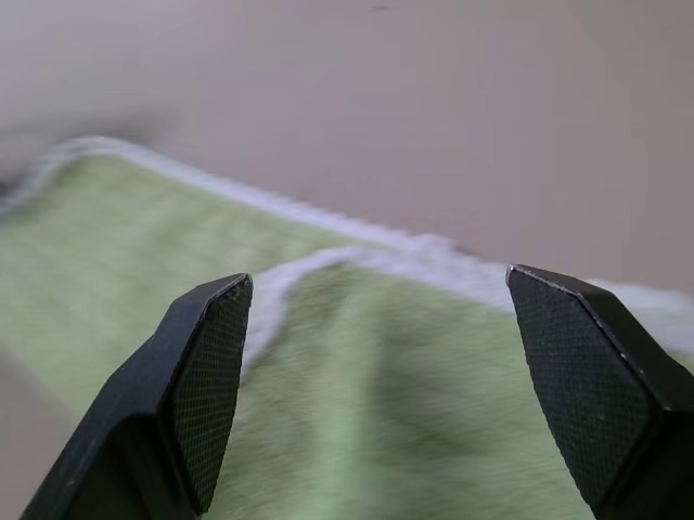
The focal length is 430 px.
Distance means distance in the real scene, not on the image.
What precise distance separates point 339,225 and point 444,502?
0.343 feet

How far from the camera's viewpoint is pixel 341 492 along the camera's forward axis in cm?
11.4

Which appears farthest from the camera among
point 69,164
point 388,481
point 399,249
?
point 69,164

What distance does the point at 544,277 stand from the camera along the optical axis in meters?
0.09

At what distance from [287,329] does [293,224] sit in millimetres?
52

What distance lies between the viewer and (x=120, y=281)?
189 mm

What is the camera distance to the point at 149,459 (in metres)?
0.06

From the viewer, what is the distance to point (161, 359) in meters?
0.06

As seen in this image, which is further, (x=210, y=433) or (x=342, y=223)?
(x=342, y=223)

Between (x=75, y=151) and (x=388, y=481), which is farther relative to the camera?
(x=75, y=151)

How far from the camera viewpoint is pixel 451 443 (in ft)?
0.38

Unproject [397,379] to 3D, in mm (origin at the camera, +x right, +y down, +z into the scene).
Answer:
(17, 37, 130)

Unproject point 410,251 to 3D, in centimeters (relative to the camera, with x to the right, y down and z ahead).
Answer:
(2.6, -0.3, 15.9)

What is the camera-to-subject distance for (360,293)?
0.15 metres

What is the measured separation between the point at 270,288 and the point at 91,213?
0.13 metres

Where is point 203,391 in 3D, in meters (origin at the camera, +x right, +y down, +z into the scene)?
(-0.023, 0.022, 0.070)

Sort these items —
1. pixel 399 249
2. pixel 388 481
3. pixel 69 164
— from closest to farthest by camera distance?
pixel 388 481 → pixel 399 249 → pixel 69 164

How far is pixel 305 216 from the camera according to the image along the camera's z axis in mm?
184

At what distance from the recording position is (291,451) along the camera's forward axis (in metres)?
0.12

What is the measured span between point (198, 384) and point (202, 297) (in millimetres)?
18

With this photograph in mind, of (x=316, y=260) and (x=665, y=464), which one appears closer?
(x=665, y=464)

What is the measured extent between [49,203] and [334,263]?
18.3cm
